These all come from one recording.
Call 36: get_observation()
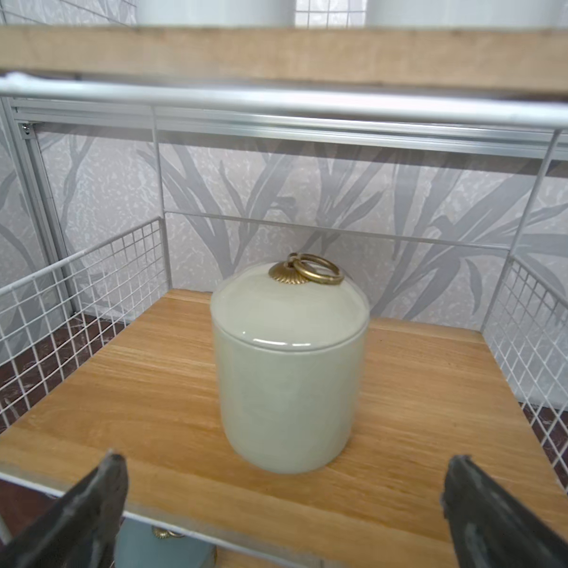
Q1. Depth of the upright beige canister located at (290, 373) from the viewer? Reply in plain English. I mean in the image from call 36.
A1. Relative to the camera, the upright beige canister located at (290, 373) sits at a depth of 5.1 in.

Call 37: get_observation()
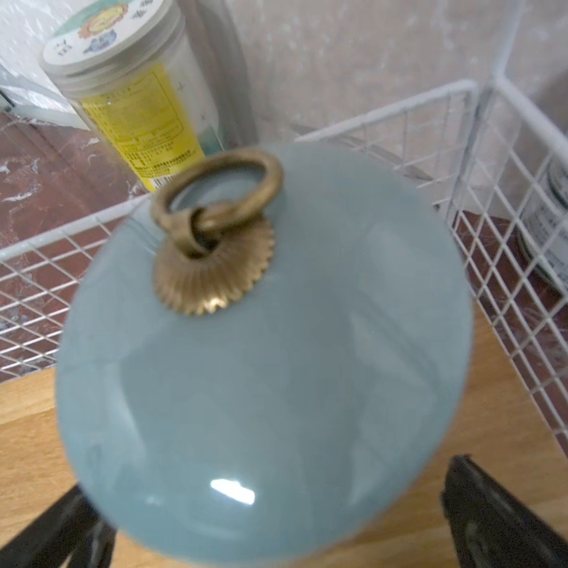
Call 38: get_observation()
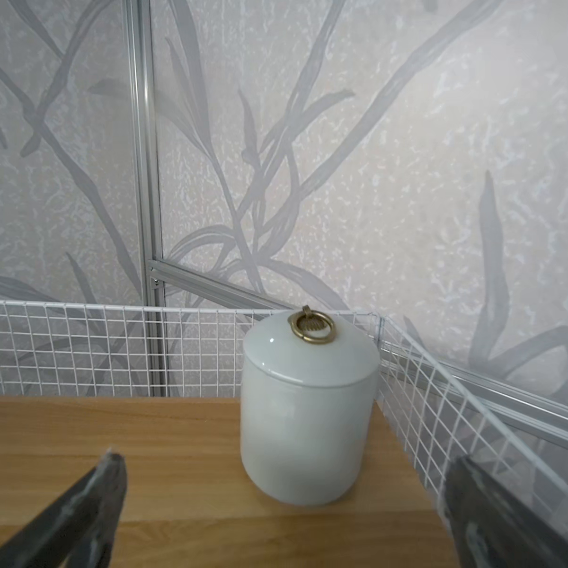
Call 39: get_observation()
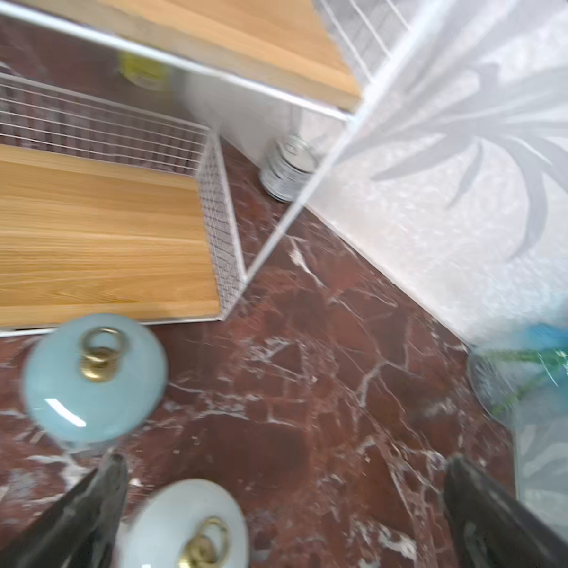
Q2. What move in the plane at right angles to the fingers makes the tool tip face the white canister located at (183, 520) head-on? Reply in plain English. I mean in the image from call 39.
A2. Aiming the tool tip at the white canister located at (183, 520) without moving forward requires 2.4 in to the left and 4.6 in down.

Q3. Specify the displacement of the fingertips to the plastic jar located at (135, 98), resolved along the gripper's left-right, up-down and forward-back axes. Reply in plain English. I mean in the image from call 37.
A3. Getting the fingertips onto the plastic jar located at (135, 98) requires moving 3.3 in to the left, 3.8 in up and 5.5 in forward.

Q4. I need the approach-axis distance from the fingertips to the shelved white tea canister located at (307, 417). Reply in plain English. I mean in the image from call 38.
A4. Moving straight along its axis, the tool tip reaches the level of the shelved white tea canister located at (307, 417) after 1.8 in.

